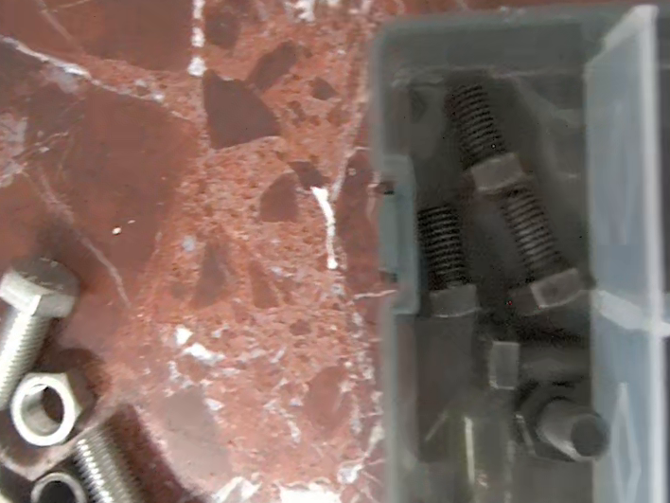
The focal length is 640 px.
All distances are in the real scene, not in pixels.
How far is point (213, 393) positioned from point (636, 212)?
0.486 feet

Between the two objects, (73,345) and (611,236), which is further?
(73,345)

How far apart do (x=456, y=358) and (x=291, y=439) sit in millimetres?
63

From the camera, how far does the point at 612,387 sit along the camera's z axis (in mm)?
187

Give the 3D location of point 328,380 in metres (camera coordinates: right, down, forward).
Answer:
(-0.002, 0.041, 0.224)

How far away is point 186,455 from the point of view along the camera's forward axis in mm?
233

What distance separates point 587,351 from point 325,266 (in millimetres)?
87

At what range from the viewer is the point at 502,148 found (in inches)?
7.67

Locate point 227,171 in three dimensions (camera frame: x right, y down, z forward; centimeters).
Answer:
(-3.8, -2.7, 22.5)

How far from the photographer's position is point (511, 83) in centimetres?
20.7

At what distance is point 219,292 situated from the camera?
22.8cm

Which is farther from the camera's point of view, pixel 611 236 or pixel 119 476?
pixel 119 476

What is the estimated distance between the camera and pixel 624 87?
163mm

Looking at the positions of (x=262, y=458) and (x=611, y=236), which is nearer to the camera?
(x=611, y=236)

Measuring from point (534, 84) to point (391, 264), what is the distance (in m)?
0.080

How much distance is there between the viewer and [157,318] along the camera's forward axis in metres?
0.231

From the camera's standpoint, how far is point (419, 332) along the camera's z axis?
0.715 feet
